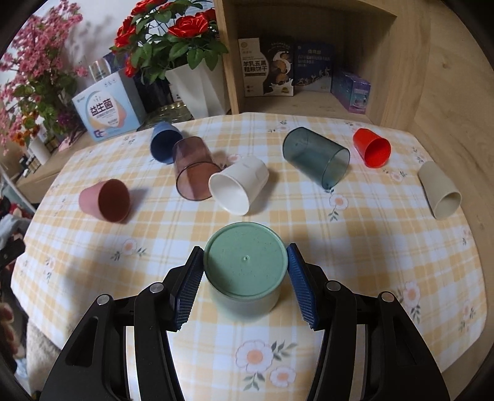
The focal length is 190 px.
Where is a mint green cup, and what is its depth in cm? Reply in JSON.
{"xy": [246, 258], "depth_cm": 11.6}
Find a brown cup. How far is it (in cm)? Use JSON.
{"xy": [107, 201], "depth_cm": 25.8}
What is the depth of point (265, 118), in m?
0.432
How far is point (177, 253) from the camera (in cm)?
23.8
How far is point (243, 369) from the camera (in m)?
0.144
